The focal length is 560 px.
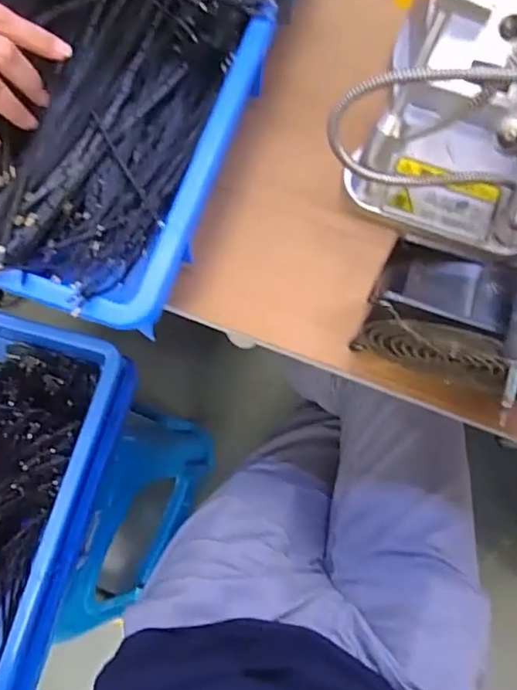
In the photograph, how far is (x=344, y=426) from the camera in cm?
67.5

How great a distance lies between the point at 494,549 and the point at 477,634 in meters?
0.656

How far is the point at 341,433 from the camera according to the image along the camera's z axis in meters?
0.673

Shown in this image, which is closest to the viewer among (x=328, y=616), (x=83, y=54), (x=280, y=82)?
(x=83, y=54)

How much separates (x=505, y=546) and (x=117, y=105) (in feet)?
3.368

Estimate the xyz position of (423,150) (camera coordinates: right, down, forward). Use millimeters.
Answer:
(126, -149, 425)

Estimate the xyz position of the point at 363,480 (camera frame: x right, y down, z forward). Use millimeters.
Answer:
(111, 143, 592)

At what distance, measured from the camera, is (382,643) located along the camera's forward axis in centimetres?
48.4

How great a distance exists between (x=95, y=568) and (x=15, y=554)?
16.5 cm

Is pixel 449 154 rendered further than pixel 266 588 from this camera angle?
No

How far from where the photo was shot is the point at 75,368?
61.3 centimetres

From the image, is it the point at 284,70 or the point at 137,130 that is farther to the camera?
the point at 284,70

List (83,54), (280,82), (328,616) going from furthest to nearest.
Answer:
(328,616)
(280,82)
(83,54)

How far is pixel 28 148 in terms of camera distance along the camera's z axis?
37.9cm

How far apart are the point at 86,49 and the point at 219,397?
85.1 centimetres

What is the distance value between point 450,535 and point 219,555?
0.707 feet

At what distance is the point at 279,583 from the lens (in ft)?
1.695

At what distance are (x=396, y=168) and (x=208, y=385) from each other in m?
0.812

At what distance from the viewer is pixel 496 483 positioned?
1.055 meters

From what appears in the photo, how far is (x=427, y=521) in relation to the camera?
20.99 inches

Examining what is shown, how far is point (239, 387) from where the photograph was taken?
117.5 centimetres

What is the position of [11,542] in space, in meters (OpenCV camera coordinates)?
(-0.252, 0.202, 0.586)

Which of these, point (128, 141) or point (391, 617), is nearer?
point (128, 141)
